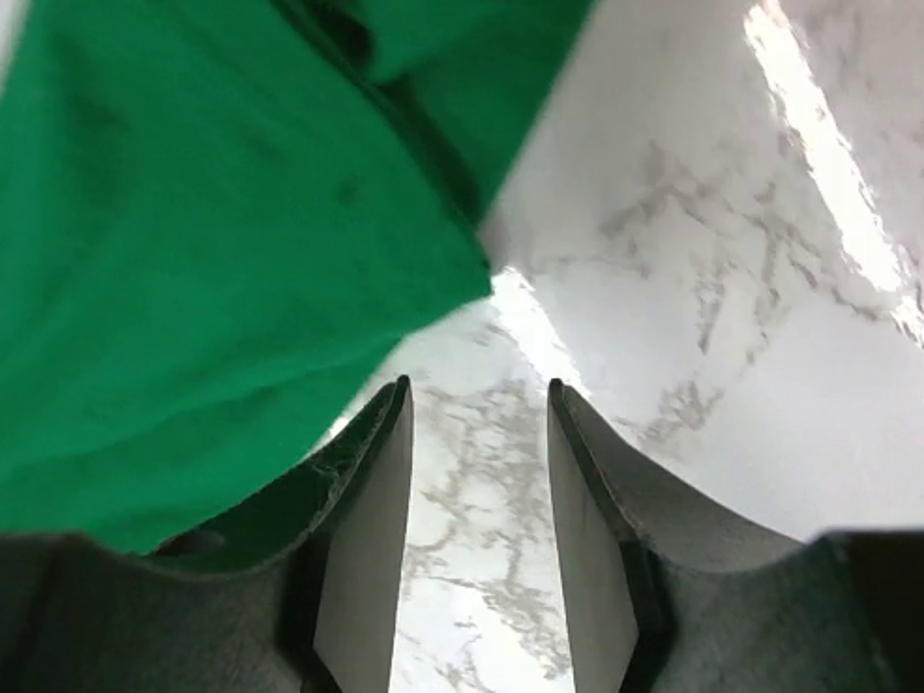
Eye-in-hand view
How far does the green cloth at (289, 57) sit to either side of the jaws?

Left 1.6 in

By how much should the gripper move forward to bring its tips level with the green cloth?

About 2.5 in

